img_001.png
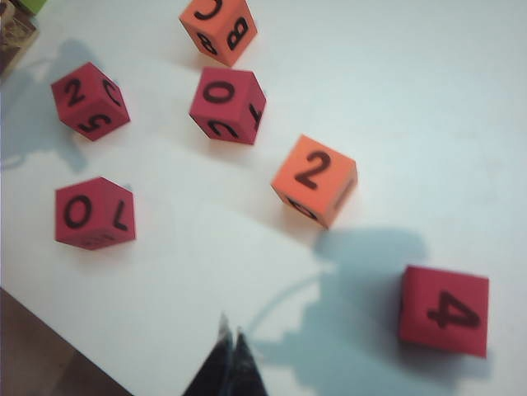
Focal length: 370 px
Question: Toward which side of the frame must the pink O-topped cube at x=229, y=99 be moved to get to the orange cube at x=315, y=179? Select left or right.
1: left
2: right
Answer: 2: right

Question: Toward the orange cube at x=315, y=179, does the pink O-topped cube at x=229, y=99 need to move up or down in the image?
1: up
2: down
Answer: 2: down

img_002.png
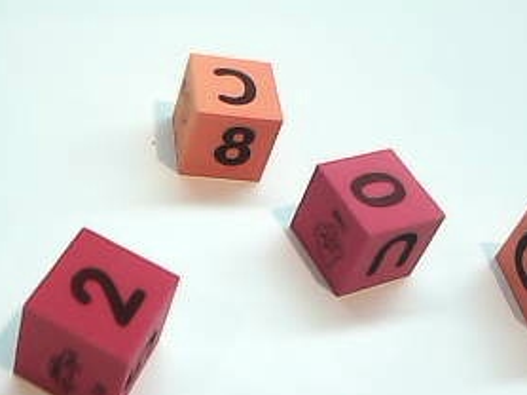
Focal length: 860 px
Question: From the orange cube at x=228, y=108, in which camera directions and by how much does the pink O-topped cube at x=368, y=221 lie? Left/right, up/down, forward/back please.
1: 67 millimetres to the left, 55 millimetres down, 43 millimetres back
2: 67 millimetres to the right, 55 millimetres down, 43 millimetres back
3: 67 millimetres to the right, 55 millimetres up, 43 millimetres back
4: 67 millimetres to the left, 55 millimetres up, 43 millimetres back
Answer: 2: 67 millimetres to the right, 55 millimetres down, 43 millimetres back

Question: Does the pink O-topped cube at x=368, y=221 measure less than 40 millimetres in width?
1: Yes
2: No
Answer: 2: No

